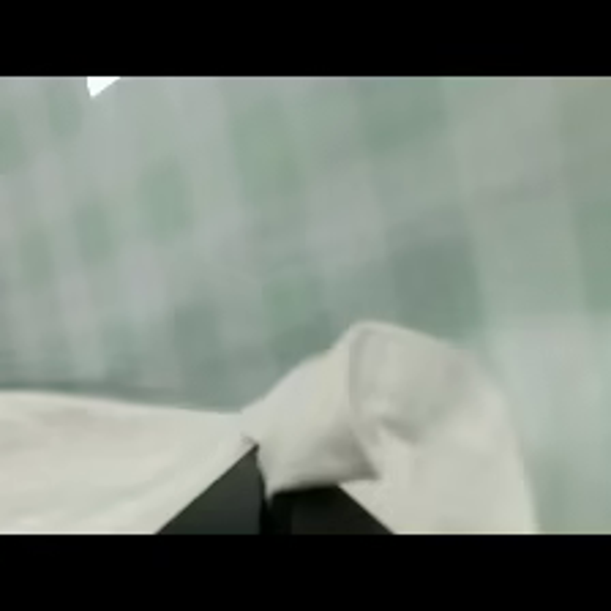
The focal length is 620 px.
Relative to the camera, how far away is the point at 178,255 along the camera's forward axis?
0.38 m

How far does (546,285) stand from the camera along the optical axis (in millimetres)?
246

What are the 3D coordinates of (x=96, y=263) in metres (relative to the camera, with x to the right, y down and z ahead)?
(-0.116, -0.052, 0.429)

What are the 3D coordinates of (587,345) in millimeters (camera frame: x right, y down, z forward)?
(125, 2, 242)

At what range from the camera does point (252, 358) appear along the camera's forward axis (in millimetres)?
354

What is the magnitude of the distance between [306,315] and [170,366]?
11.5 cm

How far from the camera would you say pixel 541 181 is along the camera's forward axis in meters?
0.24

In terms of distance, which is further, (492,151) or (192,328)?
(192,328)

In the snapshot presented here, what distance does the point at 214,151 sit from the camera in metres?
0.34

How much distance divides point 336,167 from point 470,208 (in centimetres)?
6.8

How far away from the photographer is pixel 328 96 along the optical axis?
0.28m

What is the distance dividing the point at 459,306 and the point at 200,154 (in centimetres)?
16.7

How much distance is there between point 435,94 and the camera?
253 mm

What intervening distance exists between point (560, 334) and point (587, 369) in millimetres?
17

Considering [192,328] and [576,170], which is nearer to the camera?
[576,170]

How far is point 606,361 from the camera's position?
9.42 inches

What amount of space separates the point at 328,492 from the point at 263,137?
0.21m

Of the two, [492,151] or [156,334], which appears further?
[156,334]

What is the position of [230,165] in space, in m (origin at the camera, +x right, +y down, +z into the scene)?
(-0.019, -0.093, 0.335)

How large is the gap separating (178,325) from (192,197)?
8.0 centimetres

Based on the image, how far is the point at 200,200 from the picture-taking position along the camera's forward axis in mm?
354
